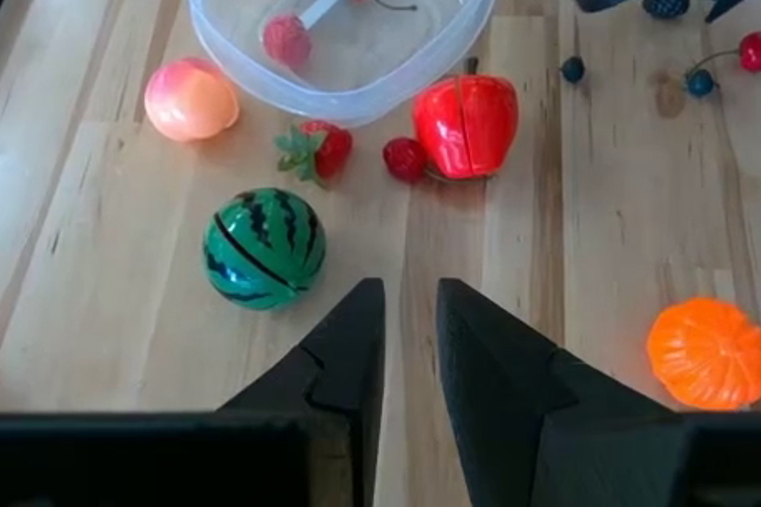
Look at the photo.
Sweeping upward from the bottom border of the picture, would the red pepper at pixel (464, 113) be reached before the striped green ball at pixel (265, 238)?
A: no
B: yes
A

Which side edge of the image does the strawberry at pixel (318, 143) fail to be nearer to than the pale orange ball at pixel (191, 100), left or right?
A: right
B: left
B

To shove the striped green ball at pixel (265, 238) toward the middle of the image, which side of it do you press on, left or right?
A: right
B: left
B

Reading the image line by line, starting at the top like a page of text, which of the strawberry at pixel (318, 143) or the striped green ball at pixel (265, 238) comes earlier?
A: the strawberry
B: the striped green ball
A

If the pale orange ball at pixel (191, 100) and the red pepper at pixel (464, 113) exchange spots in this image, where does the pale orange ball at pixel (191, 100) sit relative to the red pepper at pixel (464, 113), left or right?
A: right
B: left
A

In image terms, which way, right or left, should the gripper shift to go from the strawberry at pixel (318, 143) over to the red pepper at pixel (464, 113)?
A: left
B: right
B

